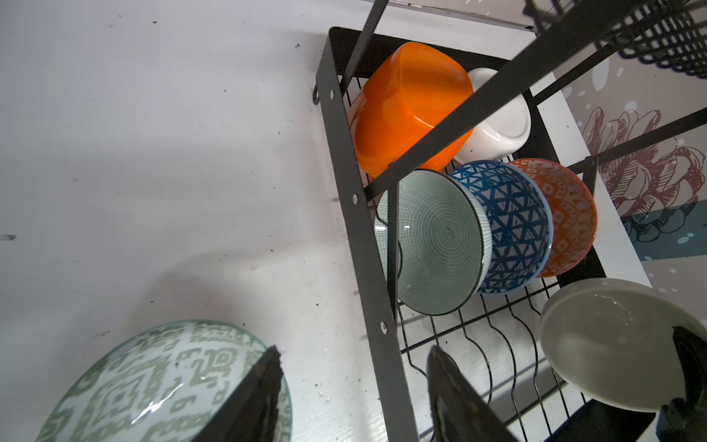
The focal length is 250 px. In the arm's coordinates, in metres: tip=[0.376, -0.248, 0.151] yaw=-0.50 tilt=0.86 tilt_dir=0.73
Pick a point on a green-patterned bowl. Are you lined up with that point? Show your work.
Green-patterned bowl: at (152, 383)
Where the gripper would land, going straight down: (291, 330)
Error right in the image ≈ -0.090 m
Error up in the image ≈ -0.027 m
Image right, in the arm's axes = (cos(yaw), sin(yaw)) = (cos(-0.50), sin(-0.50)) = (0.878, -0.479)
Image up, in the arm's axes = (-sin(yaw), cos(yaw)) = (0.479, 0.878)
Move = error right * image right + error up * image up = -0.090 * (0.878, -0.479) + (-0.027) * (0.479, 0.878) = (-0.092, 0.019) m
Target = tip + move = (0.376, -0.248) + (-0.092, 0.019) = (0.284, -0.229) m
Length of the move = sqrt((-0.092)^2 + 0.019^2) = 0.094 m
Lined up (within 0.02 m)? 0.094 >= 0.02, so no
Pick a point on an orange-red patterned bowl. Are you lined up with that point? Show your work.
Orange-red patterned bowl: at (569, 217)
Where the gripper would land, going straight down: (291, 330)
Error right in the image ≈ 0.255 m
Error up in the image ≈ 0.095 m
Image right, in the arm's axes = (cos(yaw), sin(yaw)) = (cos(-0.50), sin(-0.50)) = (0.878, -0.479)
Image up, in the arm's axes = (-sin(yaw), cos(yaw)) = (0.479, 0.878)
Move = error right * image right + error up * image up = 0.255 * (0.878, -0.479) + 0.095 * (0.479, 0.878) = (0.269, -0.039) m
Target = tip + move = (0.376, -0.248) + (0.269, -0.039) = (0.645, -0.287) m
Length of the move = sqrt(0.269^2 + (-0.039)^2) = 0.272 m
Lined up (within 0.02 m)? 0.272 >= 0.02, so no
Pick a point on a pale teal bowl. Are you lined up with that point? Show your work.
Pale teal bowl: at (440, 240)
Where the gripper would land, going straight down: (291, 330)
Error right in the image ≈ 0.105 m
Error up in the image ≈ 0.065 m
Image right, in the arm's axes = (cos(yaw), sin(yaw)) = (cos(-0.50), sin(-0.50)) = (0.878, -0.479)
Image up, in the arm's axes = (-sin(yaw), cos(yaw)) = (0.479, 0.878)
Move = error right * image right + error up * image up = 0.105 * (0.878, -0.479) + 0.065 * (0.479, 0.878) = (0.123, 0.007) m
Target = tip + move = (0.376, -0.248) + (0.123, 0.007) = (0.499, -0.241) m
Length of the move = sqrt(0.123^2 + 0.007^2) = 0.123 m
Lined up (within 0.02 m)? 0.123 >= 0.02, so no
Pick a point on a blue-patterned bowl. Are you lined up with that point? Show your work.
Blue-patterned bowl: at (513, 230)
Where the gripper would land, going straight down: (291, 330)
Error right in the image ≈ 0.189 m
Error up in the image ≈ 0.081 m
Image right, in the arm's axes = (cos(yaw), sin(yaw)) = (cos(-0.50), sin(-0.50)) = (0.878, -0.479)
Image up, in the arm's axes = (-sin(yaw), cos(yaw)) = (0.479, 0.878)
Move = error right * image right + error up * image up = 0.189 * (0.878, -0.479) + 0.081 * (0.479, 0.878) = (0.205, -0.019) m
Target = tip + move = (0.376, -0.248) + (0.205, -0.019) = (0.581, -0.267) m
Length of the move = sqrt(0.205^2 + (-0.019)^2) = 0.206 m
Lined up (within 0.02 m)? 0.206 >= 0.02, so no
